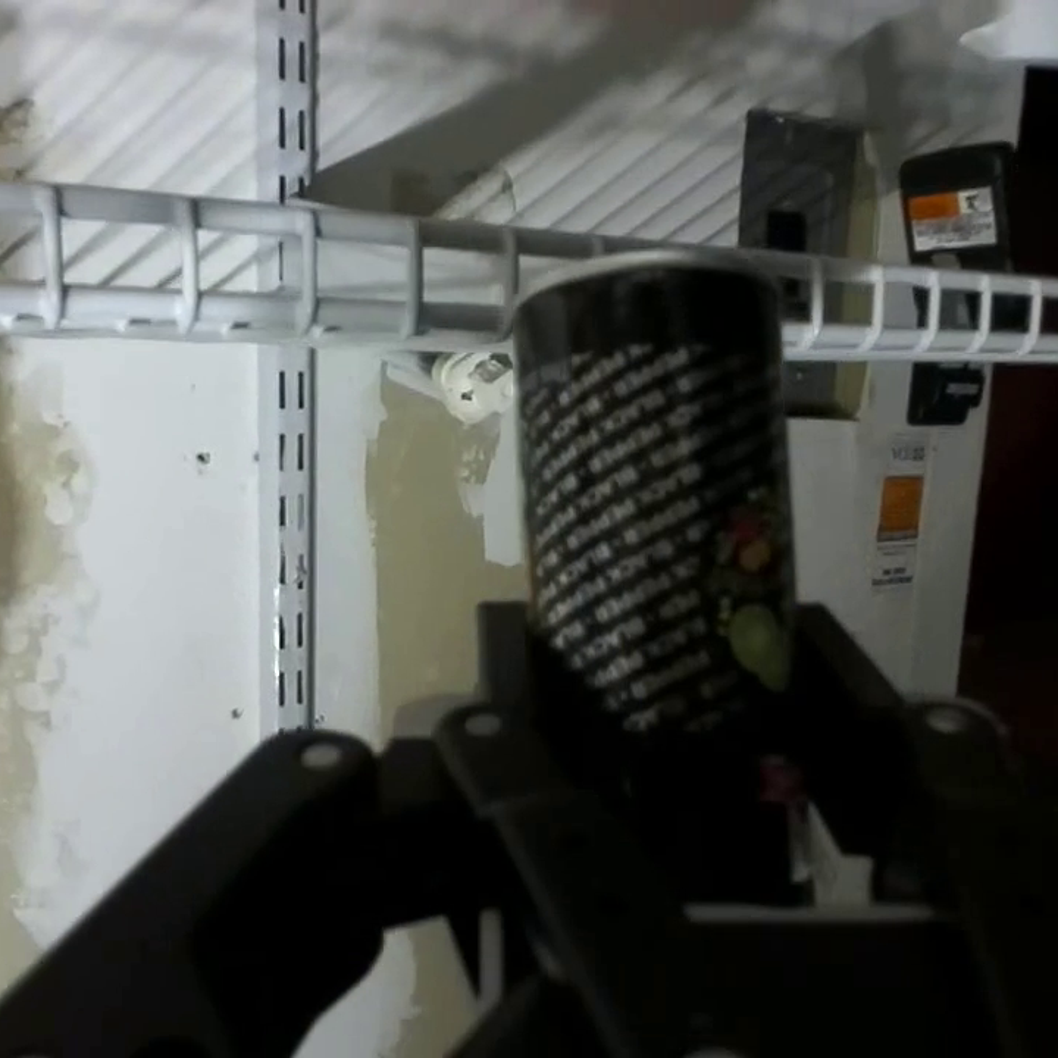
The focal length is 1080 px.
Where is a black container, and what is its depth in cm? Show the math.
Pixel: (647, 328)
Edge pixels: (642, 252), (670, 742)
Apparent size = √((670 − 642)² + (742 − 252)²) = 491 px
Real size ≈ 6.6 cm
Distance from the camera = focal length × real size / apparent size = 1080 × 6.6 / 491 = 14.5 cm
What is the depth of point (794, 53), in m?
0.692
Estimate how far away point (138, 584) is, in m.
0.546
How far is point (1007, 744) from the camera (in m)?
0.123
